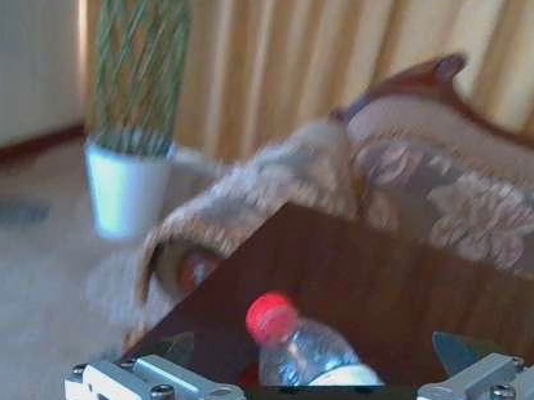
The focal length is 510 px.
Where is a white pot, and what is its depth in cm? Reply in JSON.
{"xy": [127, 184], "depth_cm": 187.6}
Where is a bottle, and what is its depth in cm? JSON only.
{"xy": [305, 352], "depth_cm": 29.8}
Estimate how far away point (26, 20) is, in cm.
222.3
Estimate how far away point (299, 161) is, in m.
1.338
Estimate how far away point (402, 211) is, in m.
1.437
